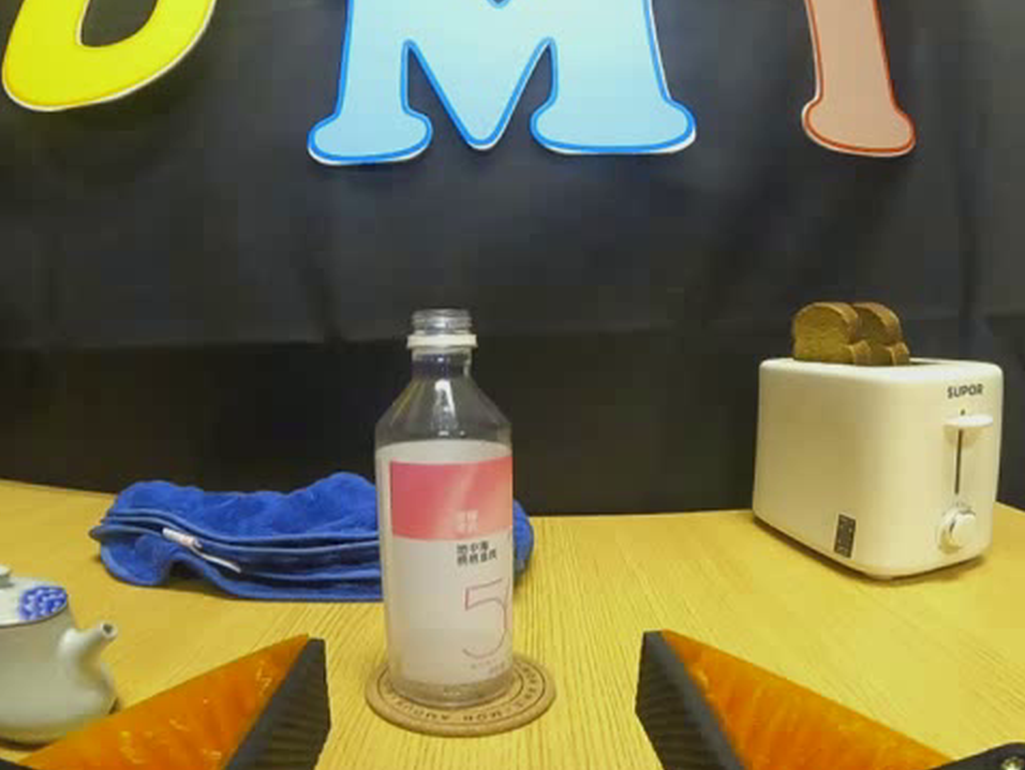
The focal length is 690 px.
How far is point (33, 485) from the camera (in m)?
0.658
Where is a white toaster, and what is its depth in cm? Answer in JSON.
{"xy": [873, 436], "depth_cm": 38.7}
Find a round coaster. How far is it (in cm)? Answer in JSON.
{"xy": [522, 704], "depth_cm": 27.0}
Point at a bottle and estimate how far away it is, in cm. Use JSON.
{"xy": [444, 451], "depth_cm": 26.4}
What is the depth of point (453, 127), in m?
0.598
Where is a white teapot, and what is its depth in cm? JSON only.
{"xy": [24, 672], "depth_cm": 19.0}
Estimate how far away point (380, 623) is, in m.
0.361
